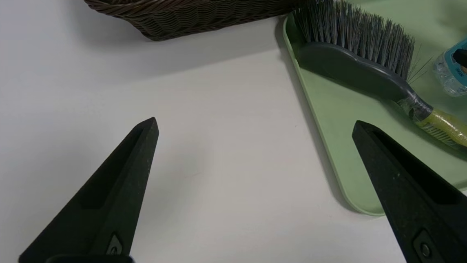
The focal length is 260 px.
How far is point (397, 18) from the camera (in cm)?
35.3
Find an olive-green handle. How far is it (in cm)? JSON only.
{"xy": [441, 125], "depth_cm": 28.1}
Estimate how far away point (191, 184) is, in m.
0.284
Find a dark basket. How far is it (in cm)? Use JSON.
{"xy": [162, 9], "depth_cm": 24.2}
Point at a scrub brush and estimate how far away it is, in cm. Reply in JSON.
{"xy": [356, 50], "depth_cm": 28.5}
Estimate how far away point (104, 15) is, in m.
0.345
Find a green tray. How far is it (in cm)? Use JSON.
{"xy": [438, 12], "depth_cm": 35.8}
